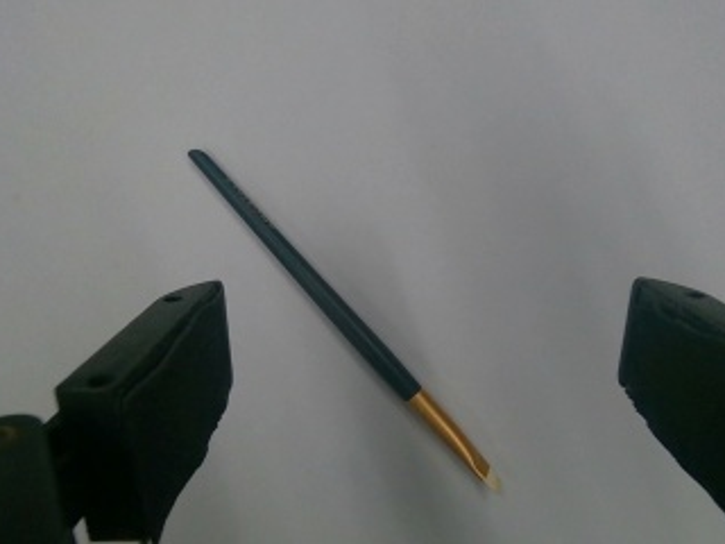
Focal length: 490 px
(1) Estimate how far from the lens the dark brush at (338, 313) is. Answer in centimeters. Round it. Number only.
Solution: 16
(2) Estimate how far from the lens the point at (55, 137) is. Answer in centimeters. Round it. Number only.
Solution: 17
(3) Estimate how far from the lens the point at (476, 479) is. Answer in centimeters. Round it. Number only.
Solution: 16
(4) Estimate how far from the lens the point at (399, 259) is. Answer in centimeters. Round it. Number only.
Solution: 17
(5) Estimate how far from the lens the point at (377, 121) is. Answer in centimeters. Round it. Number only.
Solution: 17
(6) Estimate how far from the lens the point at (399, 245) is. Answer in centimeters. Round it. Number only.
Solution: 17
